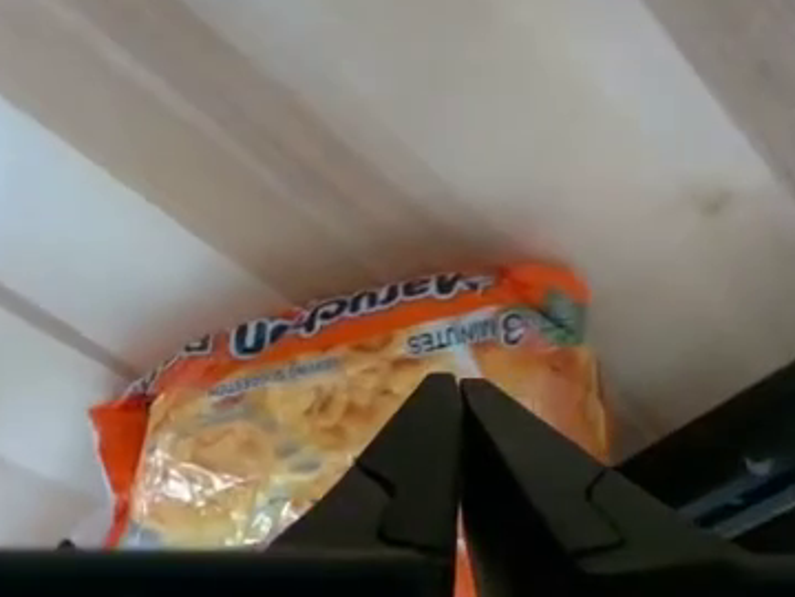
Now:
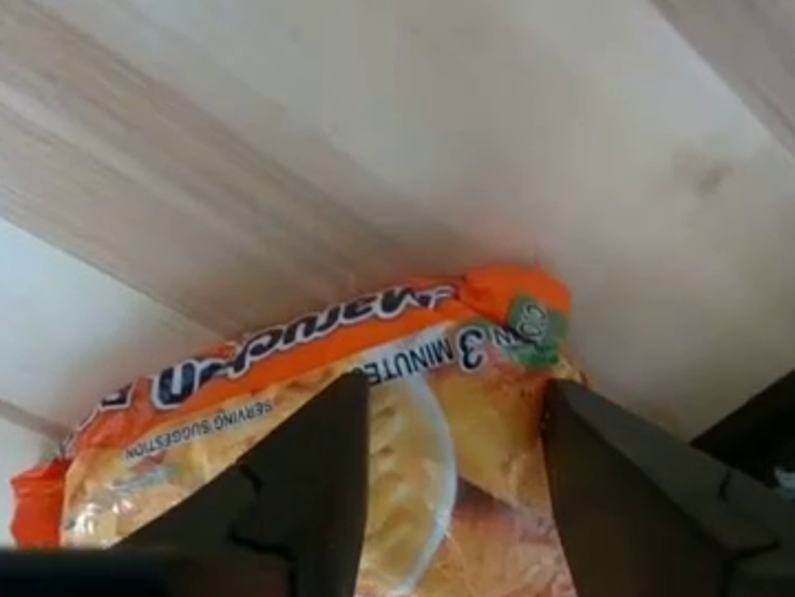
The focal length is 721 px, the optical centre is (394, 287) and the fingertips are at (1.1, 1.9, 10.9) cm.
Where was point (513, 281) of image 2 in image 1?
[548, 278]
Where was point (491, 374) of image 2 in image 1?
[528, 350]
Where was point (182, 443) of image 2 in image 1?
[258, 387]
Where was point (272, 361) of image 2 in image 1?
[339, 326]
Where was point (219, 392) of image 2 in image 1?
[291, 347]
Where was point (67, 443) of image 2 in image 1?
[149, 380]
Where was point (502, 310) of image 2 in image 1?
[538, 300]
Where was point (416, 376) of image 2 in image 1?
[463, 347]
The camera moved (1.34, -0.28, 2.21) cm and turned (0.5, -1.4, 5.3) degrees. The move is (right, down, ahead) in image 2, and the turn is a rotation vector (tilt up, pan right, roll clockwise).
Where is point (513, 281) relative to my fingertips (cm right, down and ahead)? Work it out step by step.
Match in image 1: (548, 278)
Lens distortion: small
With the camera's turn undone = (548, 278) rotated by (-0.5, 1.4, -5.3) degrees = (565, 269)
Disparity in x = 565 − 513 = 52 px
Pixels from centre = 565 − 394 = 171 px
Depth = (focal length × move right − pixels from centre × move ahead) / disparity = (721 × 1.34 − 171 × 2.21) / 52 = (966.14 − 377.91) / 52 = 588.23 / 52 = 11.3 cm
Right of the camera = (x − centre x) × depth / focal length = (513 − 394) × 11.3 / 721 = 1.9 cm
Down from the camera = (y − centre y) × depth / focal length = (281 − 287) × 11.3 / 721 = -0.1 cm
Offset = (right, down, depth) − fingertips = (1.9, -0.1, 11.3) − (1.1, 1.9, 10.9) = (0.8, -2.0, 0.4) cm
Between the fingers? maybe
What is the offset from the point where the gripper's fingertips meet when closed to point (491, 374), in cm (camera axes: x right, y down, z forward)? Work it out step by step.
Match in image 1: (528, 350)
Lens distortion: small
With the camera's turn undone = (528, 350) rotated by (-0.5, 1.4, -5.3) degrees = (552, 343)
Disparity in x = 552 − 491 = 61 px
Pixels from centre = 552 − 394 = 158 px
Depth = (focal length × move right − pixels from centre × move ahead) / disparity = (721 × 1.34 − 158 × 2.21) / 61 = (966.14 − 349.18) / 61 = 616.96 / 61 = 10.1 cm
Right of the camera = (x − centre x) × depth / focal length = (491 − 394) × 10.1 / 721 = 1.4 cm
Down from the camera = (y − centre y) × depth / focal length = (374 − 287) × 10.1 / 721 = 1.2 cm
Offset = (right, down, depth) − fingertips = (1.4, 1.2, 10.1) − (1.1, 1.9, 10.9) = (0.3, -0.7, -0.8) cm
Between the fingers? yes
